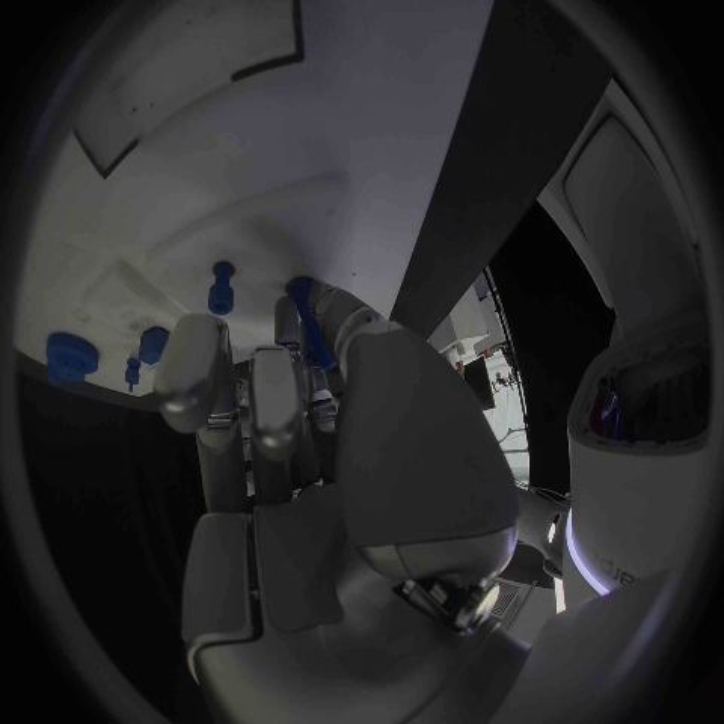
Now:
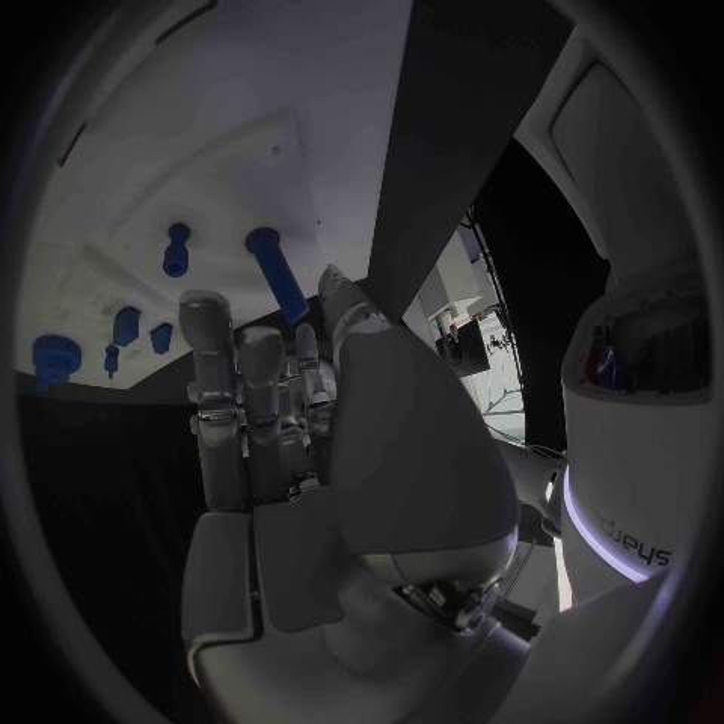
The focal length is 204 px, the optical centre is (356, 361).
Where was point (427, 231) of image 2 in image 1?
[447, 284]
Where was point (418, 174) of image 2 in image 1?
[446, 237]
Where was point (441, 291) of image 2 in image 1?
[449, 329]
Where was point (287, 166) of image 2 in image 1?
[336, 226]
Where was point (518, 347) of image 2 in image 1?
[523, 386]
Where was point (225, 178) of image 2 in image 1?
[277, 229]
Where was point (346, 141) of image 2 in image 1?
[389, 207]
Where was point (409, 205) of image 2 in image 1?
[434, 263]
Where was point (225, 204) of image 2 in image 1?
[273, 251]
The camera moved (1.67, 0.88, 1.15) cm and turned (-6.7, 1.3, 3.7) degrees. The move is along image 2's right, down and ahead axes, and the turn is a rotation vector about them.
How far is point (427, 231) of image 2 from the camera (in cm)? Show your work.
In image 1: (447, 284)
Lens distortion: too large to triangulate
Depth by eye ~ 18.2 cm
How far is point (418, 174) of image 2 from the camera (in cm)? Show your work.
In image 1: (446, 237)
Lens distortion: too large to triangulate
Depth by eye ~ 11.4 cm
